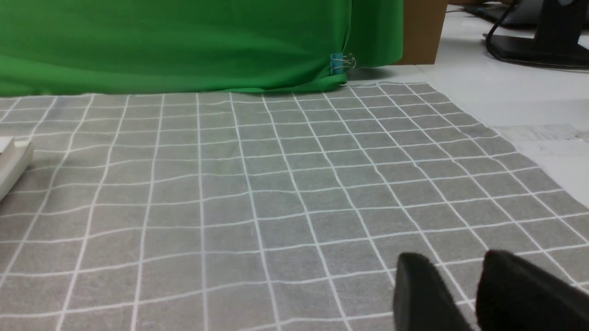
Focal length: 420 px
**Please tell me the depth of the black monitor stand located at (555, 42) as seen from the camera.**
Maybe 72.3 centimetres.

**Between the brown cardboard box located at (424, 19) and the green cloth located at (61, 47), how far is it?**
That's roughly 52.6 centimetres.

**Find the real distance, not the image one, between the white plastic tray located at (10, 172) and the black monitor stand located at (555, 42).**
Estimated: 81.0 centimetres.

